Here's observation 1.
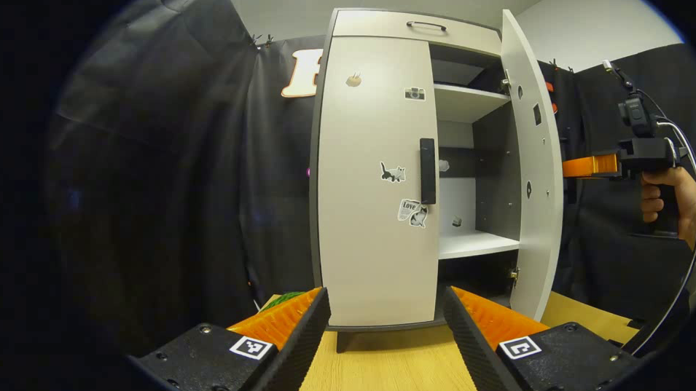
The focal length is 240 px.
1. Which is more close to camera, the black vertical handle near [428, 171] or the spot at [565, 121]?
The black vertical handle near [428, 171]
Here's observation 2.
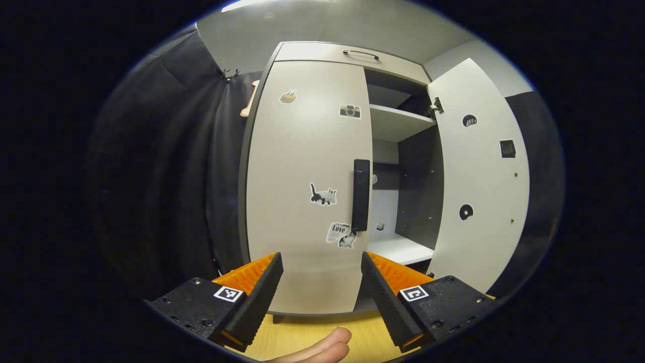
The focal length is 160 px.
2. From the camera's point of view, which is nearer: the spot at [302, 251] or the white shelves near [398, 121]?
The spot at [302, 251]
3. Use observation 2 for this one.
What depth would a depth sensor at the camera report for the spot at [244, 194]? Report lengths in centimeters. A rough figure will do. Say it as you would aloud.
Twenty-eight centimetres
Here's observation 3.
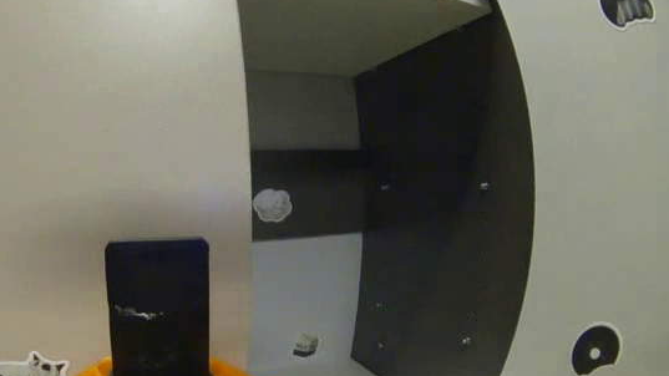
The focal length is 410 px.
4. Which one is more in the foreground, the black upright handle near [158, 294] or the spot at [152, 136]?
The black upright handle near [158, 294]
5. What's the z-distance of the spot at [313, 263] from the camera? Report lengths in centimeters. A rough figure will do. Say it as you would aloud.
Forty-eight centimetres
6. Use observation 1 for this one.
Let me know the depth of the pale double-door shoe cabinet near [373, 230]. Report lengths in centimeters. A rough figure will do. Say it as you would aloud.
Forty-five centimetres
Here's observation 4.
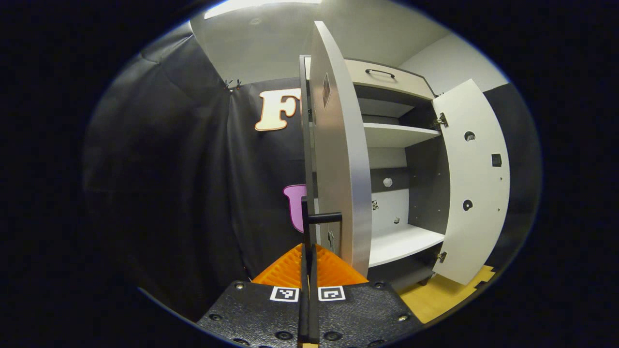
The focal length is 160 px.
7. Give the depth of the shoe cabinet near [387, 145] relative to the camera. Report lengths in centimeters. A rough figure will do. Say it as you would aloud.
Fifteen centimetres
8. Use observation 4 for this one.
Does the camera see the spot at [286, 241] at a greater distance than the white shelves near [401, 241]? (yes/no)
Yes
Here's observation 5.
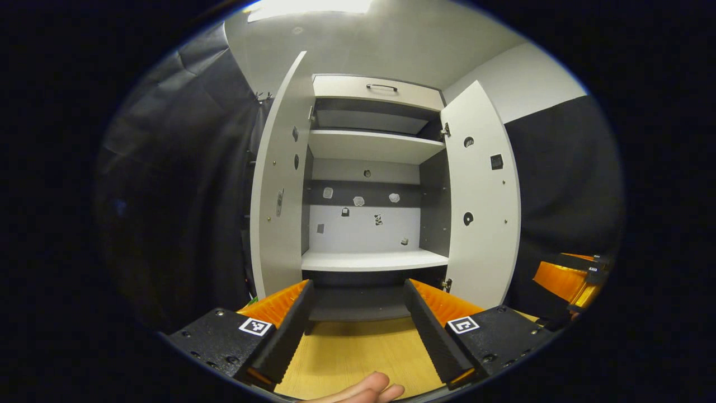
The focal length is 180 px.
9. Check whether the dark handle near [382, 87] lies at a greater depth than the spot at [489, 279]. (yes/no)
Yes
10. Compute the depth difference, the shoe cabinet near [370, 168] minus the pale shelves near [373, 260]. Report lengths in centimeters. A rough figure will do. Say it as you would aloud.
Five centimetres
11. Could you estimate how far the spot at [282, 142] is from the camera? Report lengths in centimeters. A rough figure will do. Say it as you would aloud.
Seven centimetres
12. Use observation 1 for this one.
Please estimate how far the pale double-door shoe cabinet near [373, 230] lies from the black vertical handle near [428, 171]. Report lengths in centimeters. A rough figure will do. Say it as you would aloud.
Seventeen centimetres
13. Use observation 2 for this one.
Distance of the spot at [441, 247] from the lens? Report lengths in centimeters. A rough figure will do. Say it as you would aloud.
Thirty-two centimetres
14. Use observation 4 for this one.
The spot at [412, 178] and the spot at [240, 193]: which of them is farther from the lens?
The spot at [240, 193]
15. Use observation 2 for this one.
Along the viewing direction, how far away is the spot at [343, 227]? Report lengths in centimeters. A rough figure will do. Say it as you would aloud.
Thirty centimetres
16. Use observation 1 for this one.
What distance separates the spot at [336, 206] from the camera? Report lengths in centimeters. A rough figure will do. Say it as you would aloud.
Forty-five centimetres
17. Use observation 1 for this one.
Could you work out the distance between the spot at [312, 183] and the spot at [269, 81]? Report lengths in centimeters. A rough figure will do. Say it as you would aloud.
Seventy-four centimetres
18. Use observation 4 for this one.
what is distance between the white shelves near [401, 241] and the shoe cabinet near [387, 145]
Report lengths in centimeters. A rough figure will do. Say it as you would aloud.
Twelve centimetres
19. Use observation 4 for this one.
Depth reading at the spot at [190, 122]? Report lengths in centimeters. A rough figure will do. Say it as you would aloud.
Eleven centimetres
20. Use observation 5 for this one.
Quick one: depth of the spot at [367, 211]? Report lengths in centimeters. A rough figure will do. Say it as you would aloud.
Nineteen centimetres
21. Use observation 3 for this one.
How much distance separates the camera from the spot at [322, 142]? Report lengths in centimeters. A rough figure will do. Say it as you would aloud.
Forty-eight centimetres
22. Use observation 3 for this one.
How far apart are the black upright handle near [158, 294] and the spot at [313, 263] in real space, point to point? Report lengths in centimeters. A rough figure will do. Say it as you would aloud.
Thirty-eight centimetres
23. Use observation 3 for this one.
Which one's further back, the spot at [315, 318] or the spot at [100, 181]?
The spot at [315, 318]
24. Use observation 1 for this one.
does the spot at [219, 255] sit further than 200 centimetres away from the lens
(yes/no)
No
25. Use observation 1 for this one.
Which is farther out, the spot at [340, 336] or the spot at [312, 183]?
The spot at [340, 336]
